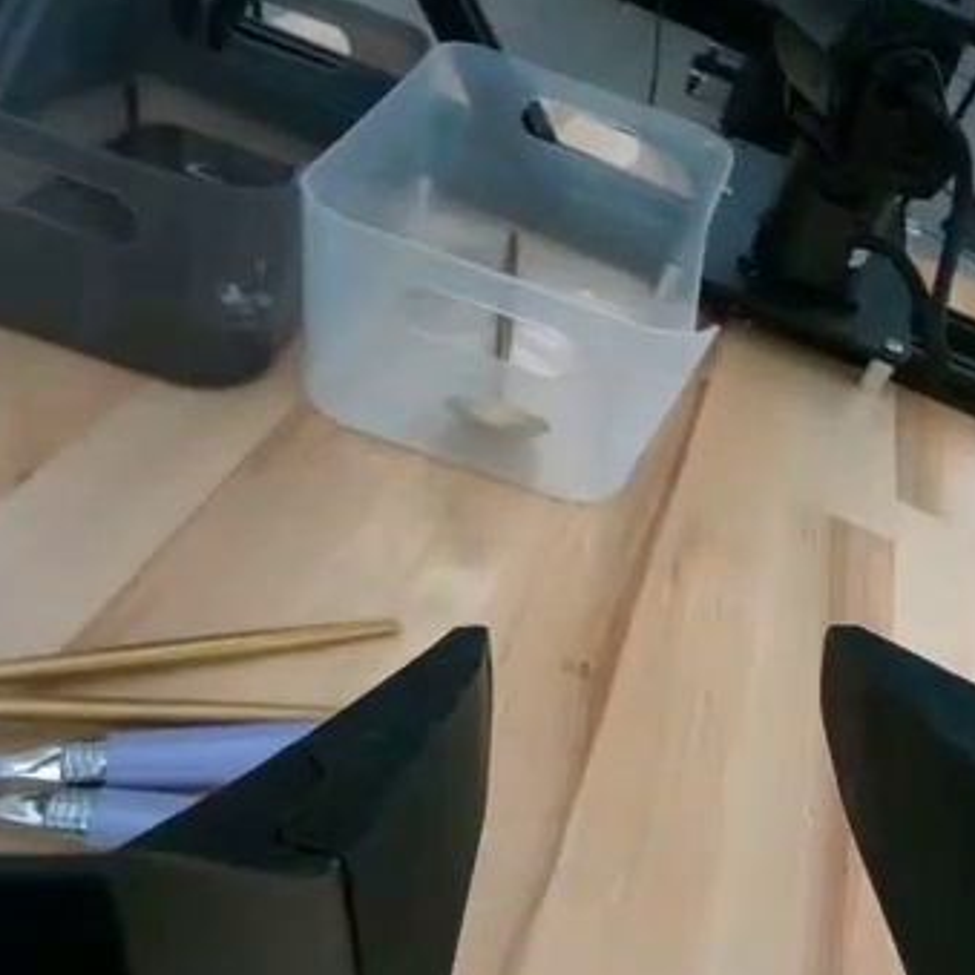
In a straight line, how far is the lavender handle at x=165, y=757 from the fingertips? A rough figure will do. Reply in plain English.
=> The straight-line distance between the gripper tips and the lavender handle at x=165, y=757 is 16 centimetres.
